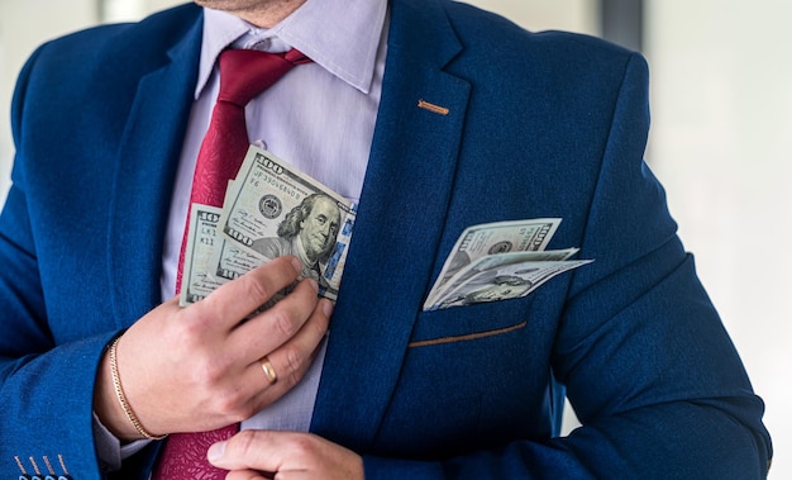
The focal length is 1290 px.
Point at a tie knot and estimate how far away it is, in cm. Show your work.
Pixel: (253, 72)
Endpoints: (220, 85), (304, 55)
Size in the image = sqrt((304 - 220)^2 + (85 - 55)^2) = 89 px
Real size: about 6.7 cm
Depth = focal length * real size / size in the image = 1290 * 6.7 / 89 = 97.1 cm
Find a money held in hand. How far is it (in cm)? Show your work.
Pixel: (271, 227)
Endpoints: (187, 251), (356, 208)
Size in the image = sqrt((356 - 187)^2 + (251 - 208)^2) = 174 px
Real size: about 11.7 cm
Depth = focal length * real size / size in the image = 1290 * 11.7 / 174 = 86.7 cm
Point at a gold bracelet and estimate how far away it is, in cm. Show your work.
Pixel: (124, 398)
Endpoints: (110, 345), (148, 438)
Size in the image = sqrt((148 - 110)^2 + (438 - 345)^2) = 100 px
Real size: about 7.0 cm
Depth = focal length * real size / size in the image = 1290 * 7.0 / 100 = 90.3 cm
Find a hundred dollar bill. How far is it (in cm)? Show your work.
Pixel: (500, 281)
Endpoints: (424, 305), (591, 260)
Size in the image = sqrt((591 - 424)^2 + (305 - 260)^2) = 173 px
Real size: about 12.1 cm
Depth = focal length * real size / size in the image = 1290 * 12.1 / 173 = 90.2 cm
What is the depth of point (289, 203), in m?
0.872
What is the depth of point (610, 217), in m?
0.952
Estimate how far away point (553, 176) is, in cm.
95.1
